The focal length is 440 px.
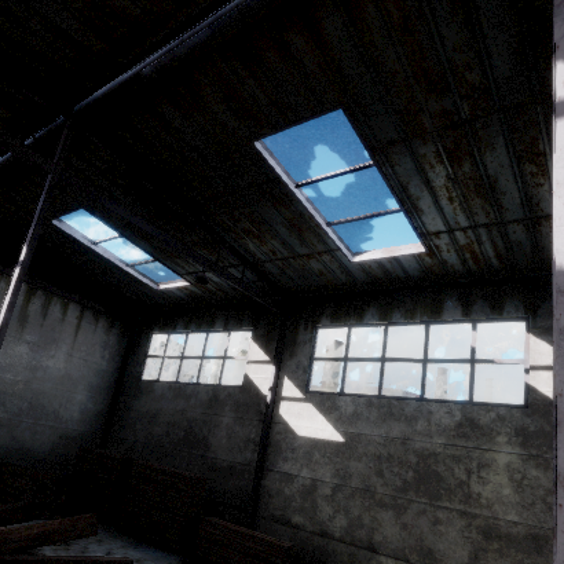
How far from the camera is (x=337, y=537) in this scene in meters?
10.4

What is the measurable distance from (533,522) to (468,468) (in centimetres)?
147

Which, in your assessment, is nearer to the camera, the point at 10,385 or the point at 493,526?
the point at 493,526

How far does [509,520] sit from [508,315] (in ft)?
14.5

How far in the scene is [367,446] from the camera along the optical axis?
11.0 meters

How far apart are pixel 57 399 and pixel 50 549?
743 cm

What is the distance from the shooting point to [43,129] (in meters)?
9.61

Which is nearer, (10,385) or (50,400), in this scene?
(10,385)

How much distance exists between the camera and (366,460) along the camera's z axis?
1083cm

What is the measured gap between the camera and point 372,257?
37.2 feet

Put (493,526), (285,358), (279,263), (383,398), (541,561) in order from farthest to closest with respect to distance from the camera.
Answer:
(285,358), (279,263), (383,398), (493,526), (541,561)

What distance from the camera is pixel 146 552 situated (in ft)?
34.0

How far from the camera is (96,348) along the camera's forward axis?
17.2 meters

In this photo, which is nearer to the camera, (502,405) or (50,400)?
(502,405)

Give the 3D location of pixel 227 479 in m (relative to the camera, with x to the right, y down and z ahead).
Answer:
(-1.68, 6.11, 12.91)

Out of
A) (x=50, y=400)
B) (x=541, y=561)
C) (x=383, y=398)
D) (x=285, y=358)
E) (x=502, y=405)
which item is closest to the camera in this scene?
(x=541, y=561)

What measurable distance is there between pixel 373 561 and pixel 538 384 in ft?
17.8

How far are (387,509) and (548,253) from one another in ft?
22.0

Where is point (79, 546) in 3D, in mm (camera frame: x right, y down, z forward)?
(-4899, 6400, 9720)

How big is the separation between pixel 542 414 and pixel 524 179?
4797mm

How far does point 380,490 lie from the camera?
10343mm

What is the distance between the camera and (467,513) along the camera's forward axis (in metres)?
9.19

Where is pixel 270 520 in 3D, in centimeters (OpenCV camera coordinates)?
(-32, 664, 1158)
